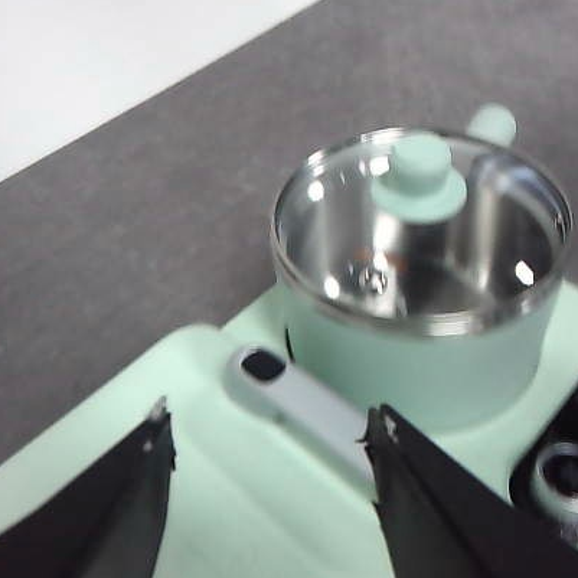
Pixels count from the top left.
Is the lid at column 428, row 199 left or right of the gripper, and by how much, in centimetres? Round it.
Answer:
right 8 cm
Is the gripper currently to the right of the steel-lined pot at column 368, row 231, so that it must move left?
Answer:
no
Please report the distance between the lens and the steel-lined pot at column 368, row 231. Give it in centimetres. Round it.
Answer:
41 cm
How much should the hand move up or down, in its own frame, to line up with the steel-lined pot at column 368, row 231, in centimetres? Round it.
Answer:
down 5 cm
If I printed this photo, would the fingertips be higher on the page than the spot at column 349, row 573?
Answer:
yes
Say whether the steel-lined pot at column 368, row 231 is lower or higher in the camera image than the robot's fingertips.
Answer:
higher
